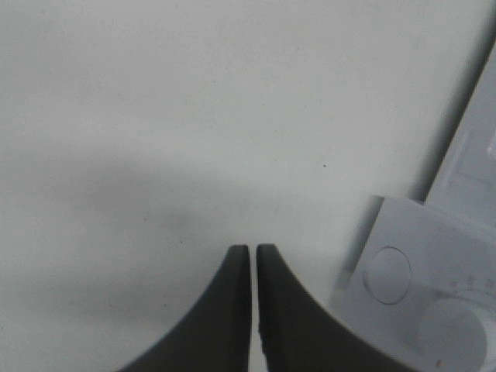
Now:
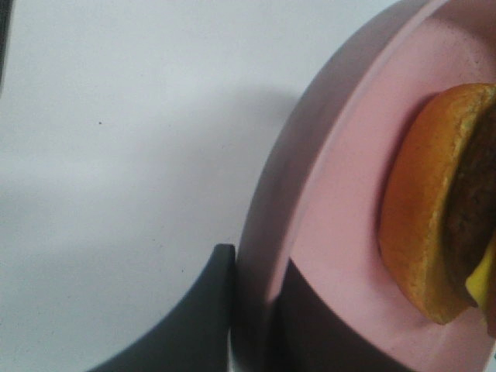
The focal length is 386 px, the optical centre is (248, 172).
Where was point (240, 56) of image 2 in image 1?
[95, 84]
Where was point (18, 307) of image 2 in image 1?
out of view
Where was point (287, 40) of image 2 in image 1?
[179, 76]
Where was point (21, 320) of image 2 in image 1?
out of view
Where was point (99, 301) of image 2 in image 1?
out of view
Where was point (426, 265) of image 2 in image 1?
out of view
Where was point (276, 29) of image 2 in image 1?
[160, 59]
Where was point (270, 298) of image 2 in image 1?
moved
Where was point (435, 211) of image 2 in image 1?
out of view
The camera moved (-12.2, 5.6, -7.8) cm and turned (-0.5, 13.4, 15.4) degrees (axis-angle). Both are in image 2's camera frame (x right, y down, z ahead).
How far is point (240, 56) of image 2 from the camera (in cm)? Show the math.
In image 1: (95, 84)
Lens distortion: small
Corrected for the turn = (95, 84) rotated by (0.5, -13.4, -15.4) degrees = (-44, 131)
Disparity in x = -44 − 240 = -284 px
Pixels from centre = -44 − 248 = -292 px
Depth = (focal length × move right − pixels from centre × move ahead) / disparity = (386 × (-12.2) − (-292) × (-7.8)) / (-284) = (-4709.2 − 2277.6) / (-284) = -6986.8 / (-284) = 24.6 cm
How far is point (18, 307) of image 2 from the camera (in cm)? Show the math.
In image 1: out of view, so can't triangulate
Depth ≈ 19.5 cm
